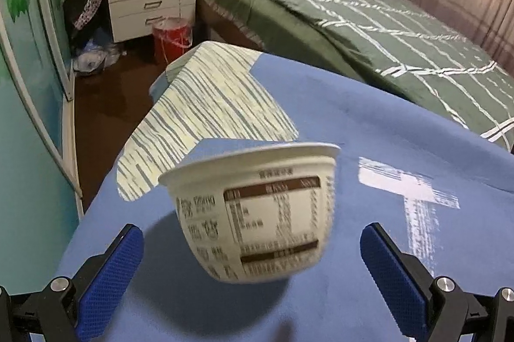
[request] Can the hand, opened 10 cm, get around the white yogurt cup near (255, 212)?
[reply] yes
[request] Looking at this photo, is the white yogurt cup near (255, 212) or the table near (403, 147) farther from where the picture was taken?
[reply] the table
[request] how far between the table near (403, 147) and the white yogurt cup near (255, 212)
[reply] 20.0 cm
